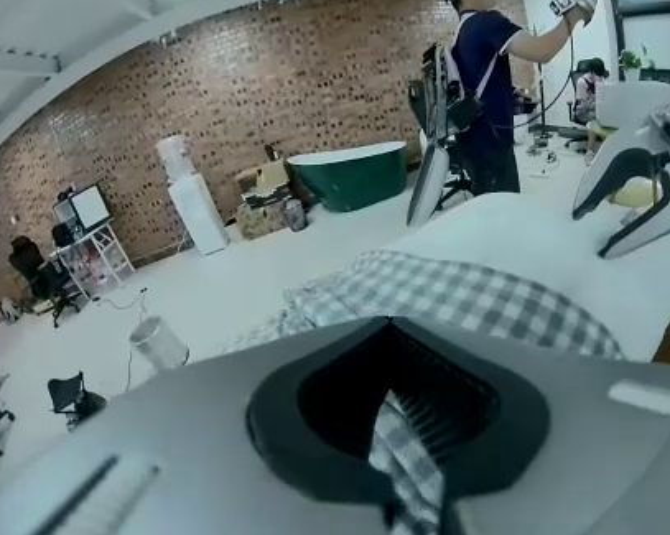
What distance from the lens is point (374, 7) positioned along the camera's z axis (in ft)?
6.373

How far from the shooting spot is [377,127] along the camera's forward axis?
9.012 ft

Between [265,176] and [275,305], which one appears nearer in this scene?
[275,305]

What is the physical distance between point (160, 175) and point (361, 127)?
250.0 cm

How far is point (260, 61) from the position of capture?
216.4 cm

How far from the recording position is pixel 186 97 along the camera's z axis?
7.361 feet

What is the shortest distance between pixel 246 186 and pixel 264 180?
20.7 centimetres

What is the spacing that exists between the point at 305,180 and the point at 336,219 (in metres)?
0.527

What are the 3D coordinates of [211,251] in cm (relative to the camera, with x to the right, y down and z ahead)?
(-137.5, -13.4, 276.9)

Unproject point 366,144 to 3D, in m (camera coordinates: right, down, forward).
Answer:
(0.354, -1.526, 2.833)

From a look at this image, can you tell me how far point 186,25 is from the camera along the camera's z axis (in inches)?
71.25

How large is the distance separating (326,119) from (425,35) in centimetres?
181.9

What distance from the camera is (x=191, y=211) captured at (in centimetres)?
251.9

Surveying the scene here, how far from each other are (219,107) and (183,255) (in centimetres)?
178.2

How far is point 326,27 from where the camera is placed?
2.035 meters

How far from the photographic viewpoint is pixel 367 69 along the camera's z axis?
2.359 metres

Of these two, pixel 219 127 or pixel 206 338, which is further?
pixel 219 127

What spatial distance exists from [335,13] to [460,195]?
2.584 m

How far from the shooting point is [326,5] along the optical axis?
1.893m

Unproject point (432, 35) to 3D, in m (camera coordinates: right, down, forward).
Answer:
(1.176, -3.021, 2.185)
